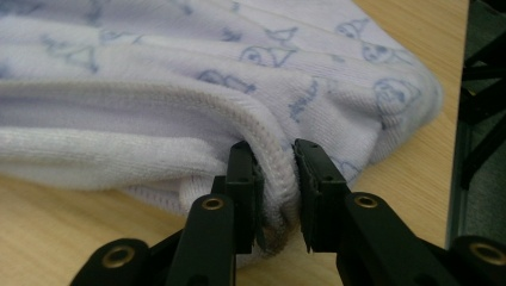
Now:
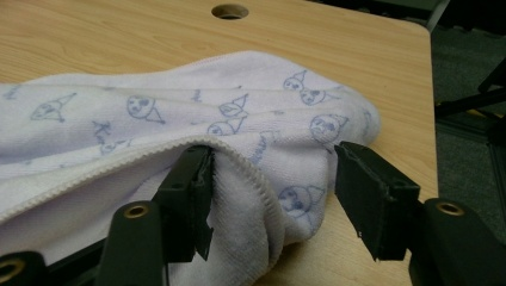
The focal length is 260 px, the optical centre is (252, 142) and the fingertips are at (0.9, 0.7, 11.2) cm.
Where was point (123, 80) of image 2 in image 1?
out of view
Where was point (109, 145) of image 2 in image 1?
[111, 32]
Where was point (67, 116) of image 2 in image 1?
out of view
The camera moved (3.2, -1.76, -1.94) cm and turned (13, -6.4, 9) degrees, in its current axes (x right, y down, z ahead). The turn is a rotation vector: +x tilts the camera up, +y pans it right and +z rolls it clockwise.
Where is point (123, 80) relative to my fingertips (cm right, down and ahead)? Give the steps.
Match in image 1: out of view, so can't triangulate
Estimated depth ≈ 22.2 cm
Right of the camera = (x − centre x) × depth ÷ focal length = (123 − 252) × 22.2 ÷ 260 = -11.0 cm
Down from the camera = (y − centre y) × depth ÷ focal length = (80 − 142) × 22.2 ÷ 260 = -5.3 cm
Offset = (right, down, depth) − fingertips = (-11.0, -5.3, 22.2) − (0.9, 0.7, 11.2) = (-11.9, -6.0, 11.0) cm
Between the fingers? no
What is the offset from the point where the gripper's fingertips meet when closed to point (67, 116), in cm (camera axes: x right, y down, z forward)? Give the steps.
Match in image 1: out of view, so can't triangulate
Estimated depth ≈ 16.6 cm
Right of the camera = (x − centre x) × depth ÷ focal length = (67 − 252) × 16.6 ÷ 260 = -11.8 cm
Down from the camera = (y − centre y) × depth ÷ focal length = (116 − 142) × 16.6 ÷ 260 = -1.7 cm
Offset = (right, down, depth) − fingertips = (-11.8, -1.7, 16.6) − (0.9, 0.7, 11.2) = (-12.7, -2.4, 5.4) cm
Between the fingers? no
